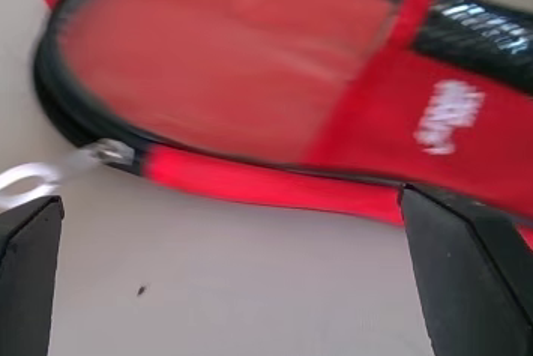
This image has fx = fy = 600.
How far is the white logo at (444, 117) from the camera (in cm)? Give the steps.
True span: about 1.7 cm
Edge pixels: (426, 109), (468, 127)
Span in the image = sqrt((468 - 426)^2 + (127 - 109)^2) = 46 px
Depth = focal length * true span / span in the image = 600 * 1.7 / 46 = 22.2 cm
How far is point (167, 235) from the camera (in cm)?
23.3
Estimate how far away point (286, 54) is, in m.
0.277
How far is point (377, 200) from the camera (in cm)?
21.7
